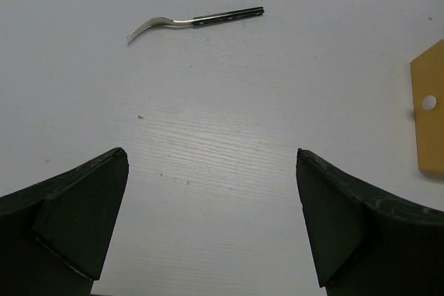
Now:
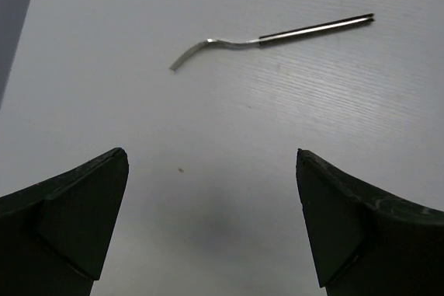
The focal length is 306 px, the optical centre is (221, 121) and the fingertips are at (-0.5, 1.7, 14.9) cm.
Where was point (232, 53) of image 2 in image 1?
[173, 31]
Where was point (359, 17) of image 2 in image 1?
[255, 8]
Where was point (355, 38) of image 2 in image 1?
[254, 26]
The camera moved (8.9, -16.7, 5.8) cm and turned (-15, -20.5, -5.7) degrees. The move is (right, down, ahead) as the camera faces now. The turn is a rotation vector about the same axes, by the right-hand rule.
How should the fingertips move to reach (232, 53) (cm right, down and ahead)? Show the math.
Same point in image 1: (173, 31)
Lens distortion: small
Without the rotation = (173, 31) rotated by (15, 20.5, 5.7) degrees = (300, -68)
Shift in y = -68 - 53 = -121 px
Pixels from centre = -68 - 121 = -189 px
Depth = (focal length · move down - pixels from centre · move ahead) / shift = (306 · (-16.7) - (-189) · 5.8) / (-121) = (-5110.2 - (-1096.2)) / (-121) = -4014 / (-121) = 33.2 cm
Right of the camera = (x - centre x) · depth / focal length = (232 - 221) · 33.2 / 306 = 1.2 cm
Down from the camera = (y - centre y) · depth / focal length = (53 - 121) · 33.2 / 306 = -7.4 cm
From the fingertips = (right, down, depth) - fingertips = (1.2, -7.4, 33.2) - (-0.5, 1.7, 14.9) = (1.7, -9.1, 18.3) cm
Between the fingers? no
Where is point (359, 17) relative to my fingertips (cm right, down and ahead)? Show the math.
Same point in image 1: (255, 8)
Lens distortion: small
Without the rotation = (255, 8) rotated by (15, 20.5, 5.7) degrees = (413, -108)
Shift in y = -108 - 17 = -125 px
Pixels from centre = -108 - 121 = -229 px
Depth = (focal length · move down - pixels from centre · move ahead) / shift = (306 · (-16.7) - (-229) · 5.8) / (-125) = (-5110.2 - (-1328.2)) / (-125) = -3782 / (-125) = 30.3 cm
Right of the camera ≈ 13.7 cm
Down from the camera ≈ -10.4 cm
From the fingertips = (right, down, depth) - fingertips = (13.7, -10.4, 30.3) - (-0.5, 1.7, 14.9) = (14.2, -12.1, 15.4) cm
Between the fingers? no
